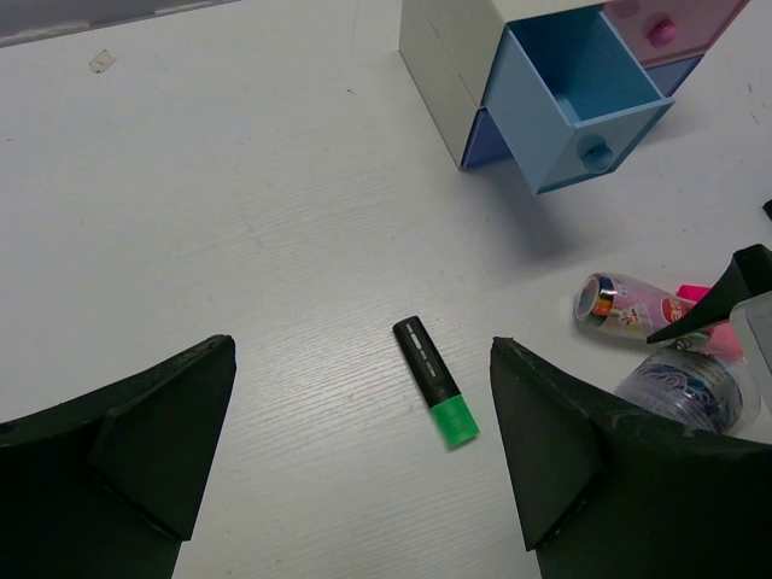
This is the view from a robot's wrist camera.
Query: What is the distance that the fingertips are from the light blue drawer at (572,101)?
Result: 0.334 meters
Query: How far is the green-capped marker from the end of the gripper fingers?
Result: 0.229 meters
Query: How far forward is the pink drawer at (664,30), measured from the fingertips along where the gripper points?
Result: 0.311 meters
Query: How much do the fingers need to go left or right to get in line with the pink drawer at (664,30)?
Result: 0.227 meters to the right
